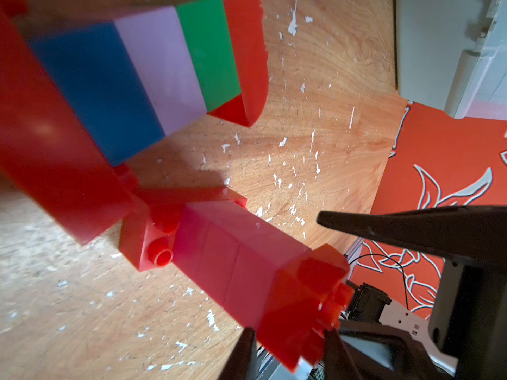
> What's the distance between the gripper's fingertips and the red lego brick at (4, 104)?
The red lego brick at (4, 104) sits 101 millimetres from the gripper's fingertips.
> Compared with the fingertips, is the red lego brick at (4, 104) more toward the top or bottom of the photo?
The red lego brick at (4, 104) is closer to the top edge than the fingertips.
